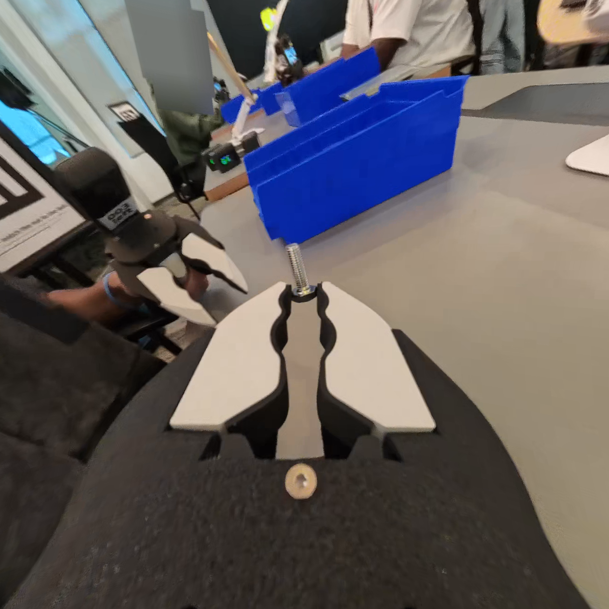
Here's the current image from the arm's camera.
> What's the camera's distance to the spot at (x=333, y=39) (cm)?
Close to 335.8 centimetres.
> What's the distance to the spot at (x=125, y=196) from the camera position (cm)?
24.6 centimetres.
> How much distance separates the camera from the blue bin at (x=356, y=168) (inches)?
Around 12.9 inches.
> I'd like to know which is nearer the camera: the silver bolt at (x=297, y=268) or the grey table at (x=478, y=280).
The silver bolt is closer to the camera.
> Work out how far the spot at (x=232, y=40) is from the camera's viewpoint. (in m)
About 2.846 metres from the camera.
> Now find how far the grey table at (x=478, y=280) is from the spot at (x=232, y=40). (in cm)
Around 403.4 centimetres.
